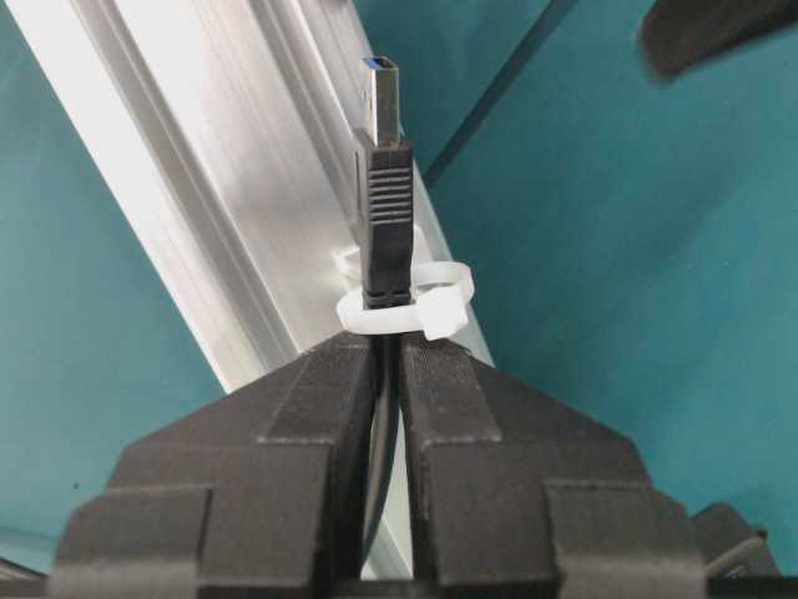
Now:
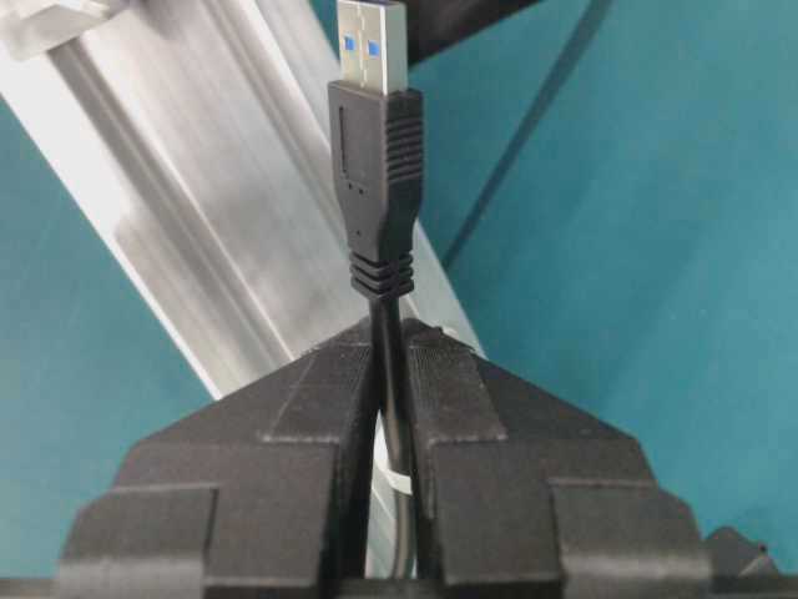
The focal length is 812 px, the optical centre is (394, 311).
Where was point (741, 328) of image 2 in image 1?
[756, 288]
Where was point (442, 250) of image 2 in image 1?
[427, 161]
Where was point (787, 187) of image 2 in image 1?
out of view
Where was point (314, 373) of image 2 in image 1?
on the gripper
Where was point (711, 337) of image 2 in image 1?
[720, 292]
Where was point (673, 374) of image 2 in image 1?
[674, 328]
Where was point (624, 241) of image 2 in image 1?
[631, 172]
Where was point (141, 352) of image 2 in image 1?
[98, 221]
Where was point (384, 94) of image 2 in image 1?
moved
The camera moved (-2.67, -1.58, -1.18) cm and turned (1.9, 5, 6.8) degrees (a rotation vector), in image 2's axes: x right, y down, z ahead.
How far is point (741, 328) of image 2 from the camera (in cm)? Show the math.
Same point in image 1: (756, 288)
Lens distortion: small
Corrected for the turn = (756, 288) rotated by (-1.9, -5, -6.8) degrees = (670, 278)
Parallax in x = 670 − 741 = -71 px
Pixels from centre = 670 − 394 = 276 px
Depth = (focal length × move right − pixels from centre × move ahead) / parallax = (812 × (-2.67) − 276 × (-1.18)) / (-71) = (-2168.04 − (-325.68)) / (-71) = -1842.36 / (-71) = 25.9 cm
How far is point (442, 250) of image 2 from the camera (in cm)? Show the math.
Same point in image 1: (427, 161)
Lens distortion: small
Corrected for the turn = (427, 161) rotated by (-1.9, -5, -6.8) degrees = (340, 190)
Parallax in x = 340 − 442 = -102 px
Pixels from centre = 340 − 394 = -54 px
Depth = (focal length × move right − pixels from centre × move ahead) / parallax = (812 × (-2.67) − (-54) × (-1.18)) / (-102) = (-2168.04 − 63.72) / (-102) = -2231.76 / (-102) = 21.9 cm
